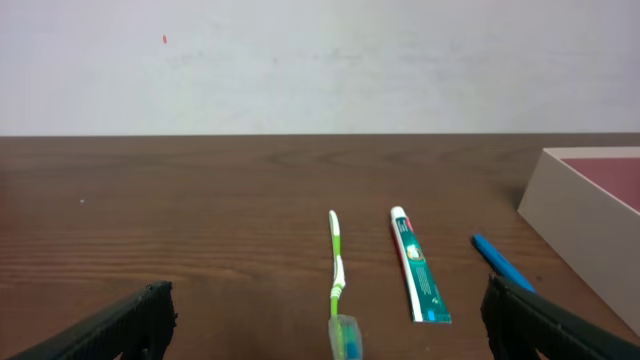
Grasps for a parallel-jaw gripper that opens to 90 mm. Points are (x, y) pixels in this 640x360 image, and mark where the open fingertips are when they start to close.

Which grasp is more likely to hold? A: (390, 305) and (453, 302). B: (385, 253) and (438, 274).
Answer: B

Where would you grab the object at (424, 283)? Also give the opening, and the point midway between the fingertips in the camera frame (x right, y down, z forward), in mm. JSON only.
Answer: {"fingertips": [[388, 262], [428, 259]], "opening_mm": 44, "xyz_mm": [89, 82, 335]}

